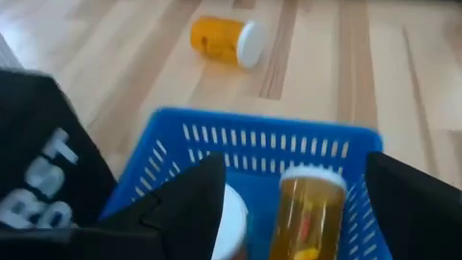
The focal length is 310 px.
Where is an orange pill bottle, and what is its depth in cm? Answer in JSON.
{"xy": [306, 223], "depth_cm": 17.6}
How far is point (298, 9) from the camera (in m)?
0.42
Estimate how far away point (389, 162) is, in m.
0.09
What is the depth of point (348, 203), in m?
0.21
